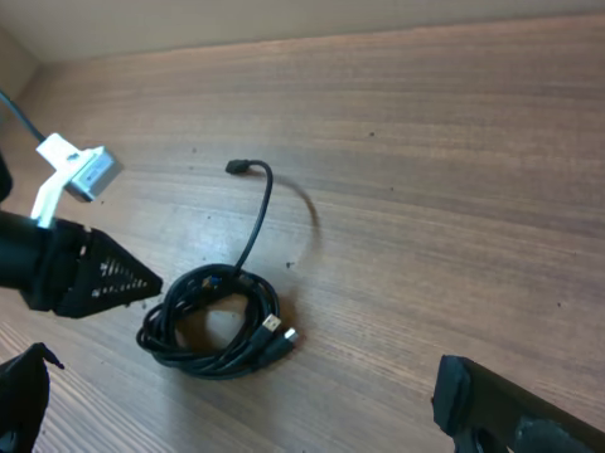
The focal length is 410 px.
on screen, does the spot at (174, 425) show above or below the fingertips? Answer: The spot at (174, 425) appears below the fingertips in the photo.
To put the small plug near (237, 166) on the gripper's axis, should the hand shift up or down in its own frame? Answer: The gripper should go down.
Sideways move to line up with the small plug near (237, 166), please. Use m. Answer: Something like 0.015 meters left.
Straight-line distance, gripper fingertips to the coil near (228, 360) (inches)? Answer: Roughly 10.7 inches.
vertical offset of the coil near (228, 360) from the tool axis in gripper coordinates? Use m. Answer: Move 0.182 meters down.
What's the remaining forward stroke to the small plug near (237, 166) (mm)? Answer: It's 394 millimeters.
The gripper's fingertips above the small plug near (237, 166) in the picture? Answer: No.
